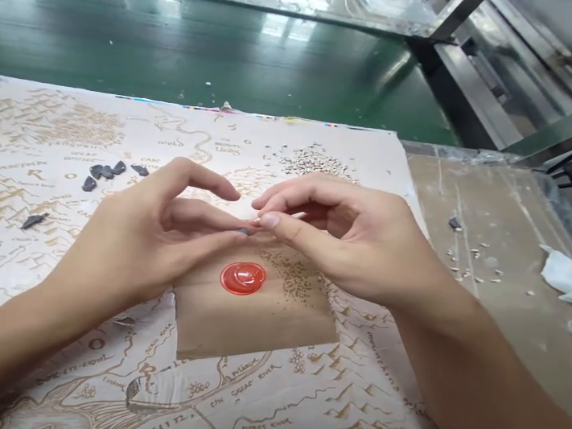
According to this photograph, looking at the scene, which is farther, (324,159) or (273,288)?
(324,159)

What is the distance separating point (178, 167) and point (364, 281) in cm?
14.1

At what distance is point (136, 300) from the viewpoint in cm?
12.4

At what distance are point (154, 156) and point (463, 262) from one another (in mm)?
379

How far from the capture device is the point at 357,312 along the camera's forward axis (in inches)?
9.62

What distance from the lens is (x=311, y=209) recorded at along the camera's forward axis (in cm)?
22.1

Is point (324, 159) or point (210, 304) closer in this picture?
point (210, 304)

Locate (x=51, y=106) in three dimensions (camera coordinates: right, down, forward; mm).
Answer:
(-255, -160, 250)

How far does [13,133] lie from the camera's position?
21.7 centimetres

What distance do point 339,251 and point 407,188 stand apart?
24.5cm

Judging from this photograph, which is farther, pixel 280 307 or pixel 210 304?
pixel 280 307

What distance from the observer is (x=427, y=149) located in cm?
43.4

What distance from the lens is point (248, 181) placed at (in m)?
0.288

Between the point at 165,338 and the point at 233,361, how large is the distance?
0.197 ft

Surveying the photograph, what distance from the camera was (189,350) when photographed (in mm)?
165

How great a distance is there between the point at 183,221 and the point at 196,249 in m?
0.030

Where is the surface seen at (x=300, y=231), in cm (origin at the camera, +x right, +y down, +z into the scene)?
(0.9, 1.5, 17.1)

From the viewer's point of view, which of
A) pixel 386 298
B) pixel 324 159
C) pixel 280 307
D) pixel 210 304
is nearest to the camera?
pixel 386 298

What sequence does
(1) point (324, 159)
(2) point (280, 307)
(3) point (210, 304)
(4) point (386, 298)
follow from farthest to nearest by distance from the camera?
(1) point (324, 159) > (2) point (280, 307) > (3) point (210, 304) > (4) point (386, 298)

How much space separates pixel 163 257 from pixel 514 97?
715 mm

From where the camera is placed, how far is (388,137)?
1.357 ft

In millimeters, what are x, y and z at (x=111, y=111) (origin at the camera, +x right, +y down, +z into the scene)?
(-199, -159, 277)

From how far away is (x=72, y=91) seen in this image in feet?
0.890
